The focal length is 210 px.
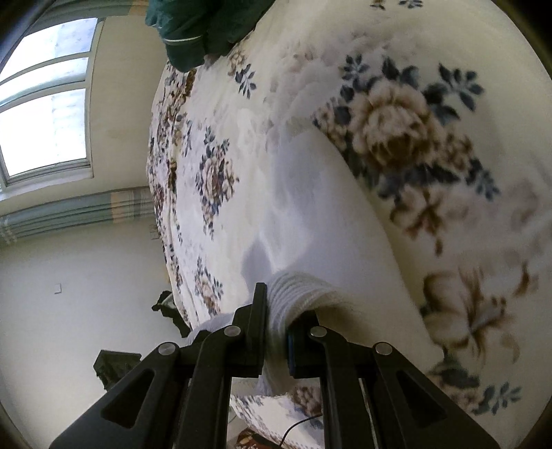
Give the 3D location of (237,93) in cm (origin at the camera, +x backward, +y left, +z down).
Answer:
(-37.7, 7.8, -30.3)

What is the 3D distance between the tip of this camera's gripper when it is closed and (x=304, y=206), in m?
0.144

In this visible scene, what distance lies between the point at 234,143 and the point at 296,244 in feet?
0.940

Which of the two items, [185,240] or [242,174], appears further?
[185,240]

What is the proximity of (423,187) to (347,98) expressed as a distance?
0.460 ft

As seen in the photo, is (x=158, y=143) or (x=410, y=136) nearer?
(x=410, y=136)

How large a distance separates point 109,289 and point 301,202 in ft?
6.535

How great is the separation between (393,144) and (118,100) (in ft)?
5.203

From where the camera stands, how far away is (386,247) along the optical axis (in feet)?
0.605

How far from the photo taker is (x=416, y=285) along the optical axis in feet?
0.630

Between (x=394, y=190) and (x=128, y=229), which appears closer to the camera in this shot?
(x=394, y=190)

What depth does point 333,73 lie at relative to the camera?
0.213 meters

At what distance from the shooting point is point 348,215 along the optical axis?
203 millimetres

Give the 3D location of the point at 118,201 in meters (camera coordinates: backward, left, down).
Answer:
(-1.570, 1.438, -0.316)

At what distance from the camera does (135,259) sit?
176.1 centimetres

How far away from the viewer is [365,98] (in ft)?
0.642

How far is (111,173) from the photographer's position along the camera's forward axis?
1.393 metres

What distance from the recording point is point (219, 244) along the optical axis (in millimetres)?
553

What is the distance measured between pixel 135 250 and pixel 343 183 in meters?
2.171

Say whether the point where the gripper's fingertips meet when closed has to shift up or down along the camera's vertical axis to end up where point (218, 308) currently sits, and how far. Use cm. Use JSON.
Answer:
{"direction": "down", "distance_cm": 19.4}

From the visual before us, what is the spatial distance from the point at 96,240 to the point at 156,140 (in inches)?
53.09

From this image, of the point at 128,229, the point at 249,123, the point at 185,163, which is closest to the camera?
the point at 249,123

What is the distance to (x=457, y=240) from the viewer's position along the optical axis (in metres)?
0.152

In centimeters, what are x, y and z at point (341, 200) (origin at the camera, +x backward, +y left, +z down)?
(-20.8, -6.8, -3.7)

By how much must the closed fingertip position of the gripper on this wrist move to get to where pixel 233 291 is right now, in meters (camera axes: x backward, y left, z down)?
(-0.412, 0.109, 0.109)

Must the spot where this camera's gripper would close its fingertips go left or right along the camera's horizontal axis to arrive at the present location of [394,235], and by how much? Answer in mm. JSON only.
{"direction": "right", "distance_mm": 131}

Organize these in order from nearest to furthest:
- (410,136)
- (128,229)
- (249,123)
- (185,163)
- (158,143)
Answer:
(410,136)
(249,123)
(185,163)
(158,143)
(128,229)
